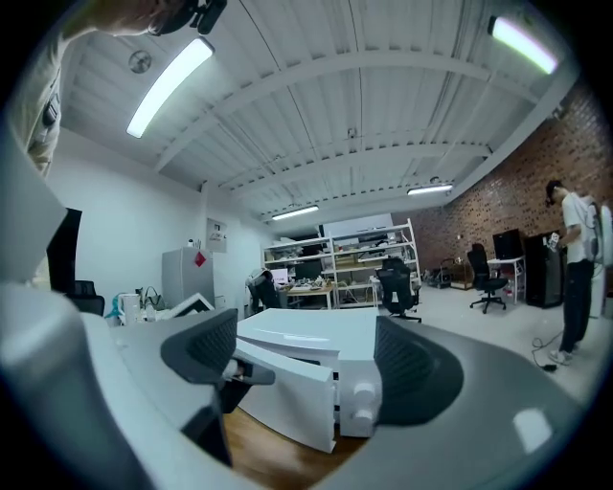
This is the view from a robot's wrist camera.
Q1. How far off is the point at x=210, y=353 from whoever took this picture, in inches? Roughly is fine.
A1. 2 in

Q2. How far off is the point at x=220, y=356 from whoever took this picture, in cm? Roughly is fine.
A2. 6 cm

